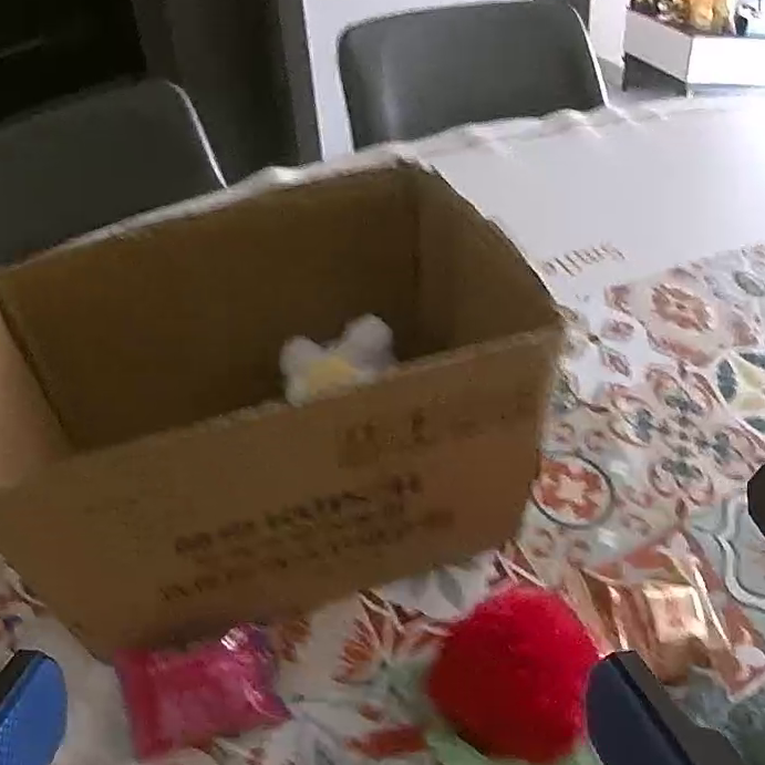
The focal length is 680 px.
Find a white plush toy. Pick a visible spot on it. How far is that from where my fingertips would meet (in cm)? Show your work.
Where the fingertips would meet: pixel (324, 648), depth ≈ 13.1 cm
White plush toy: pixel (340, 361), depth ≈ 34.4 cm
Ahead = object depth - fingertip depth = 34.4 - 13.1 = 21.3 cm
Right of the fingertips ≈ 0.8 cm
Down from the fingertips ≈ -9.0 cm
Distance = √(ahead² + right² + down²) = √(21.3² + 0.8² + (-9.0)²) = 23.1 cm
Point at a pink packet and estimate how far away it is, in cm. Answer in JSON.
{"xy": [196, 688], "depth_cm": 29.8}
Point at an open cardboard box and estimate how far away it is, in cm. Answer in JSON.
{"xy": [268, 427], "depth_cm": 22.8}
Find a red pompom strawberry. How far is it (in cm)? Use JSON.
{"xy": [512, 688], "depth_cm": 24.9}
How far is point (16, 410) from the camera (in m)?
0.300
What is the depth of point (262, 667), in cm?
31.5
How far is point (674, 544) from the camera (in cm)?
34.4
